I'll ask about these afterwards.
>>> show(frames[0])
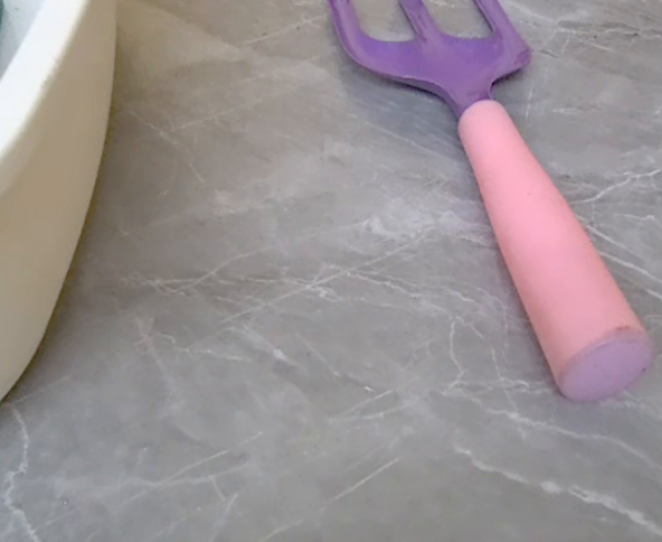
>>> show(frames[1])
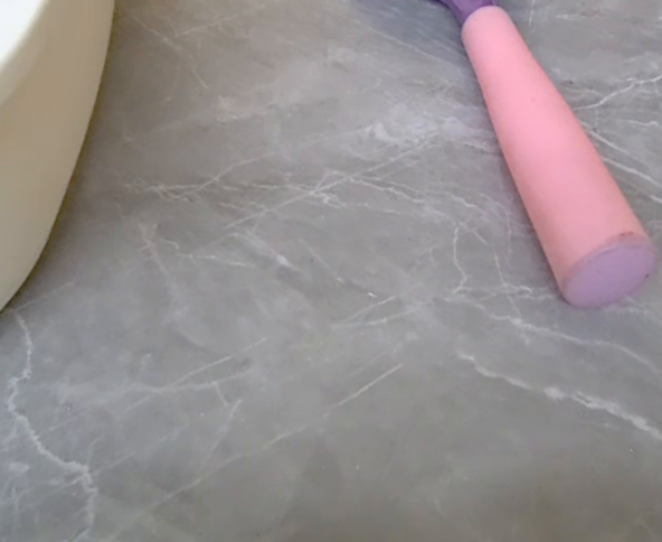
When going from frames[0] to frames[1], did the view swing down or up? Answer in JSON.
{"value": "down"}

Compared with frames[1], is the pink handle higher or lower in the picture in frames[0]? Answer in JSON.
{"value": "lower"}

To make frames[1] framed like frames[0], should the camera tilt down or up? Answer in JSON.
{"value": "up"}

